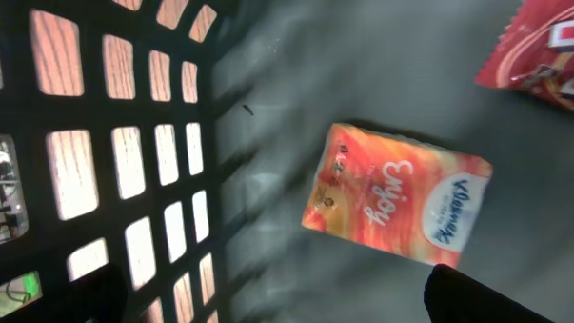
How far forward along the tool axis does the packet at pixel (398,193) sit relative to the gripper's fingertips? 4.7 cm
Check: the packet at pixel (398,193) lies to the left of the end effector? no
